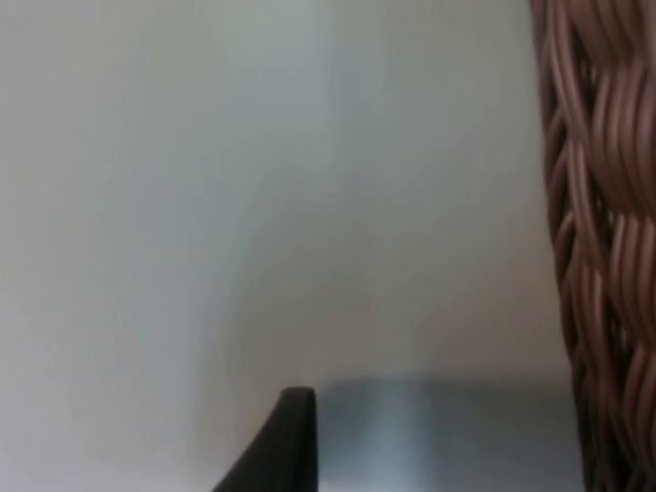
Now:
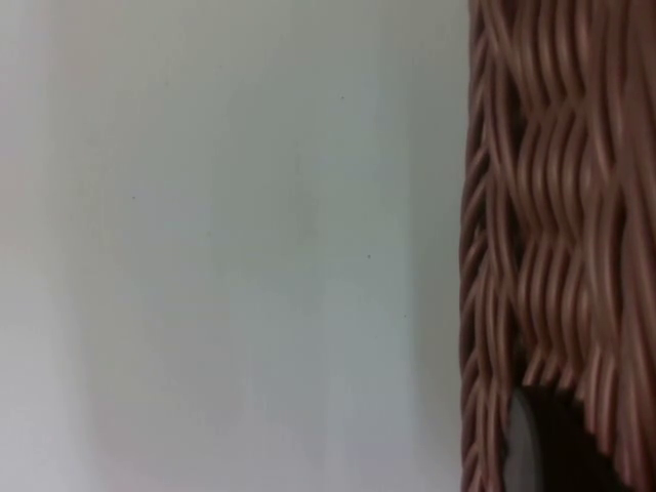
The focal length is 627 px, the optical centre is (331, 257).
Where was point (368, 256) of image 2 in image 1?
out of view
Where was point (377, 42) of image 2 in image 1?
out of view
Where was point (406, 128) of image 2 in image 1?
out of view
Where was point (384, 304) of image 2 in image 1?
out of view
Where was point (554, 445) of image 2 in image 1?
on the gripper
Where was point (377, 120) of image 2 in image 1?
out of view
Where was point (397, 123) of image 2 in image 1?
out of view
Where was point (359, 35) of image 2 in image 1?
out of view
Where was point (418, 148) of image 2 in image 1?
out of view
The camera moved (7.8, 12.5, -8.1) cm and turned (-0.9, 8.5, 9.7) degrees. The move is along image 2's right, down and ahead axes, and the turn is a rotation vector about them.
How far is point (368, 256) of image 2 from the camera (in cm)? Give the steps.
Same point in image 1: out of view, so can't triangulate
Depth by eye ≈ 26.6 cm
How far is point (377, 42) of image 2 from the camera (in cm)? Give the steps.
Same point in image 1: out of view, so can't triangulate
Depth by eye ≈ 25.8 cm
